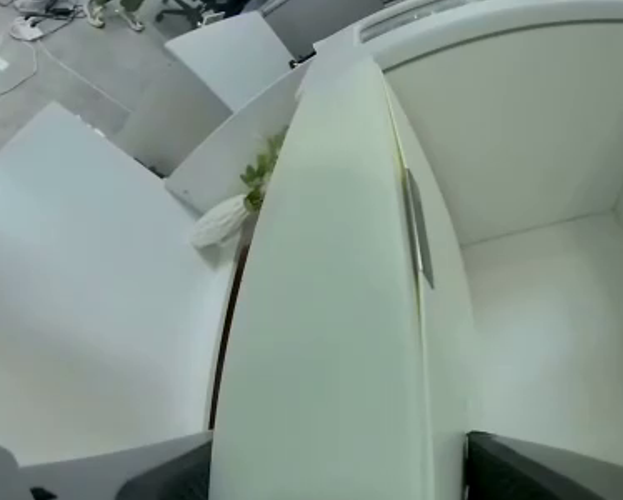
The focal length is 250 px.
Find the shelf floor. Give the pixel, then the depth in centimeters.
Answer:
(570,360), 16.0 centimeters

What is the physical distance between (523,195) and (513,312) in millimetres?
137

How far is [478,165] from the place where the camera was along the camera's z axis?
219 mm

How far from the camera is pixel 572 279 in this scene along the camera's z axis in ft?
0.656

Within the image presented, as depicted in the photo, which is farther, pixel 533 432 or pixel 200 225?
pixel 200 225

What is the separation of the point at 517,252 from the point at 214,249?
671 millimetres

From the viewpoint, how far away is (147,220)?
0.564m

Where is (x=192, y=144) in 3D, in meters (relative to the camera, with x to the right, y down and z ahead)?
(-0.505, -0.456, 1.041)

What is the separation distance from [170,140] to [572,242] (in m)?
1.298

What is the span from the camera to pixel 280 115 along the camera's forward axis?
49.0 centimetres

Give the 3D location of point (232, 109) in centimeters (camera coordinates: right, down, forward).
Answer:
(-33.0, -58.0, 100.6)

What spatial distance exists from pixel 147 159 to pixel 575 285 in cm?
142.7

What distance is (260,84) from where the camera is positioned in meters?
1.292

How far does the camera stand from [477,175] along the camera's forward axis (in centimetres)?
22.7

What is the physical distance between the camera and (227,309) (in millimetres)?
576

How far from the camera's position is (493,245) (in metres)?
0.283

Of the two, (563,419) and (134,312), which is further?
(134,312)

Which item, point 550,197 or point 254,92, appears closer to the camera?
point 550,197
